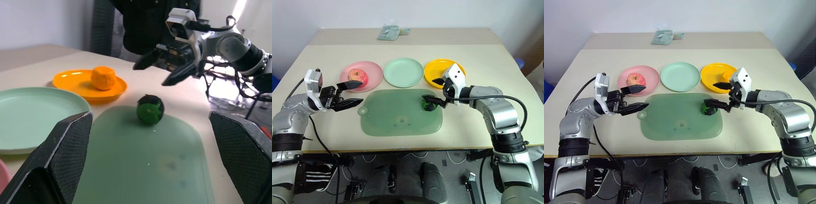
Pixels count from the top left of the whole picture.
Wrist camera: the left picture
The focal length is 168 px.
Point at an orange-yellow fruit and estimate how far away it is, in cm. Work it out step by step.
Position in the image: (104, 77)
Opposite edges: (91, 76), (115, 80)
Size in pixels = √((115 − 91)² + (80 − 76)²) = 24 px
Real size ≈ 6.6 cm
Distance from the camera = focal length × real size / size in pixels = 168 × 6.6 / 24 = 46.2 cm
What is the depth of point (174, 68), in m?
0.341
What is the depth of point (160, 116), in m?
0.326
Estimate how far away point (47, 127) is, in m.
0.281
